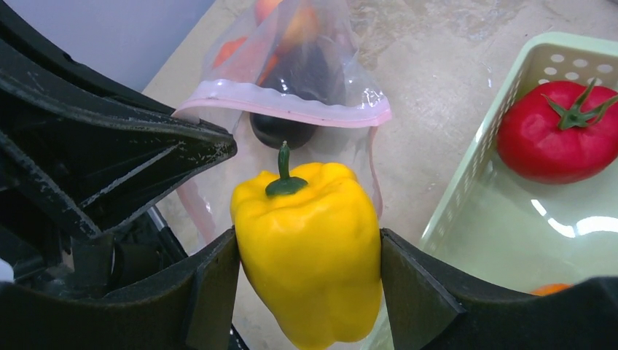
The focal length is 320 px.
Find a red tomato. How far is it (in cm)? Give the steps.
Location: (557, 138)
Endpoints: (557, 81), (557, 183)
Apparent size = 183 - 81 = 102 px
True size ≈ 7.6 cm
Depth = focal length × true size / apparent size = 320 × 7.6 / 102 = 23.8 cm
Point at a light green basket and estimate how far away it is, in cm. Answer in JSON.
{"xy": [560, 56], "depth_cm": 22.9}
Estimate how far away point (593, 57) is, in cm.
21.7
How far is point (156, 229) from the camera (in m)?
0.43
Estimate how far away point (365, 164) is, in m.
0.34
